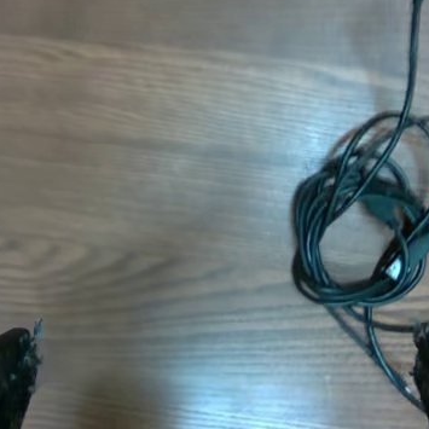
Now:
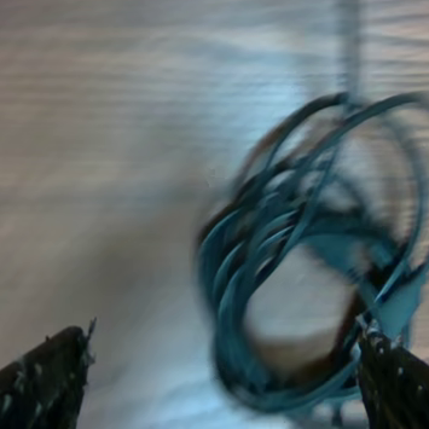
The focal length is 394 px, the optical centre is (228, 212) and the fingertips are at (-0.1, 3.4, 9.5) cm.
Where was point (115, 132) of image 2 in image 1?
[254, 119]
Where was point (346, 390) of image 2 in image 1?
[376, 303]
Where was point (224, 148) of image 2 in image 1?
[319, 137]
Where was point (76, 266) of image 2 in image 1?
[218, 197]
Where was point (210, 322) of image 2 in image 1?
[296, 244]
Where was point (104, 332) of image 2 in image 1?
[227, 242]
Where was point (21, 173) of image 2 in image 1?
[193, 135]
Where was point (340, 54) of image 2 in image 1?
[401, 89]
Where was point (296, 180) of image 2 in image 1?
[362, 162]
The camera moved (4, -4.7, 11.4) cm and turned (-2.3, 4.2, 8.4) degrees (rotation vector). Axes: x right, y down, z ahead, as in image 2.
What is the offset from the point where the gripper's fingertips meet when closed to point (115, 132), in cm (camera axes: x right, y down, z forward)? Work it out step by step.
Match in image 1: (254, 119)
Lens distortion: small
Corrected for the turn = (254, 119) rotated by (2.3, -4.2, -8.4) degrees = (210, 102)
Parallax in x = 210 − 115 = 95 px
Pixels from centre = 210 − 228 = -18 px
Depth = (focal length × move right − pixels from centre × move ahead) ÷ parallax = (394 × 4 − (-18) × 11.4) ÷ 95 = (1576 − (-205.2)) ÷ 95 = 1781.2 ÷ 95 = 18.7 cm
Right of the camera = (x − centre x) × depth ÷ focal length = (115 − 228) × 18.7 ÷ 394 = -5.4 cm
Down from the camera = (y − centre y) × depth ÷ focal length = (132 − 212) × 18.7 ÷ 394 = -3.8 cm
From the fingertips = (right, down, depth) − fingertips = (-5.4, -3.8, 18.7) − (-0.1, 3.4, 9.5) = (-5.3, -7.2, 9.2) cm
If I closed now, would that point be between the fingertips? no
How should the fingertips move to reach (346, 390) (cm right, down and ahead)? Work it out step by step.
Match in image 1: (376, 303)
Lens distortion: small
Corrected for the turn = (376, 303) rotated by (2.3, -4.2, -8.4) degrees = (353, 265)
Parallax in y = 265 − 390 = -125 px
Pixels from centre = 265 − 212 = 53 px
Depth = (focal length × move down − pixels from centre × move ahead) ÷ parallax = (394 × (-4.7) − 53 × 11.4) ÷ (-125) = (-1851.8 − 604.2) ÷ (-125) = -2456 ÷ (-125) = 19.6 cm
Right of the camera = (x − centre x) × depth ÷ focal length = (346 − 228) × 19.6 ÷ 394 = 5.9 cm
Down from the camera = (y − centre y) × depth ÷ focal length = (390 − 212) × 19.6 ÷ 394 = 8.9 cm
From the fingertips = (right, down, depth) − fingertips = (5.9, 8.9, 19.6) − (-0.1, 3.4, 9.5) = (6.0, 5.5, 10.1) cm
If I closed now, would that point be between the fingertips? no
